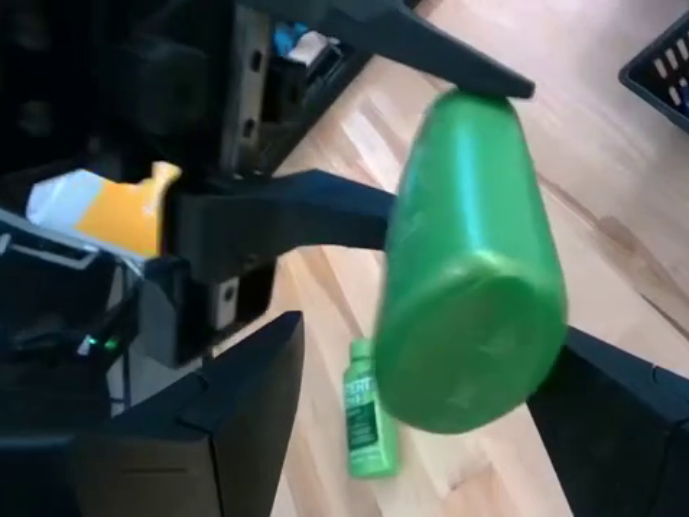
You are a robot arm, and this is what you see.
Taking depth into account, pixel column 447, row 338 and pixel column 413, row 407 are 16 millimetres apart.
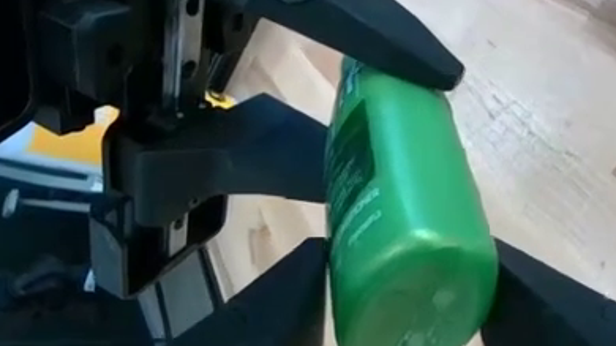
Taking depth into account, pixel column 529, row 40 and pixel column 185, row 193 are 216 millimetres apart.
